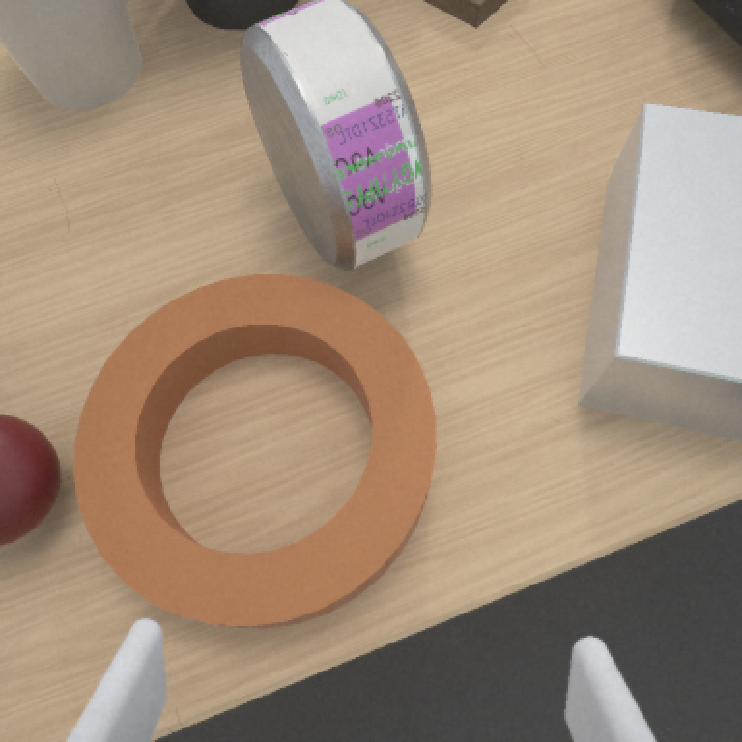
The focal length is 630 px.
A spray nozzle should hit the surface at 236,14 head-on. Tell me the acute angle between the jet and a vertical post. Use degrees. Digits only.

78

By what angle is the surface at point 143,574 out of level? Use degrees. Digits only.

0

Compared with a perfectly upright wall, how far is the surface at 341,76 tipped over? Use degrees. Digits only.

69

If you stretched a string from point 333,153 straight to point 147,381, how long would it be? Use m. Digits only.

0.095

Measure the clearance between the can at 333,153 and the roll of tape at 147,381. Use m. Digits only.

0.008

